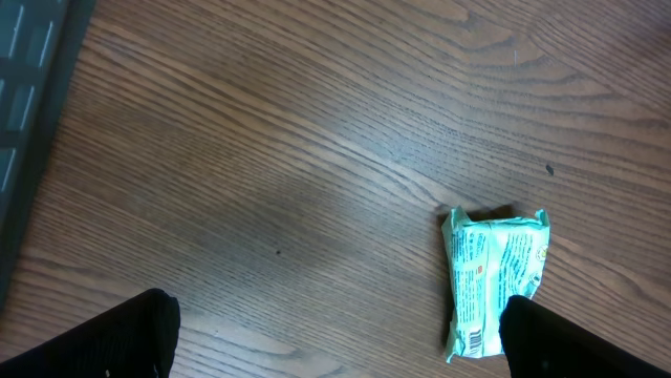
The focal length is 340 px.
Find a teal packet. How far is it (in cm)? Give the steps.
Location: (497, 248)
Endpoints: (451, 284), (540, 281)
Span in pixels = √((540 − 451)² + (284 − 281)²) = 89 px
Real span ≈ 6.7 cm
Distance = focal length × real span ÷ span in pixels = 340 × 6.7 ÷ 89 = 25.6 cm
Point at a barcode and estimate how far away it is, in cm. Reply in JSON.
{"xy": [476, 335], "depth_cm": 25.1}
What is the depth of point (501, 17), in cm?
24.9
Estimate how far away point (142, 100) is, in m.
0.234
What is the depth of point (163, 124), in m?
0.237
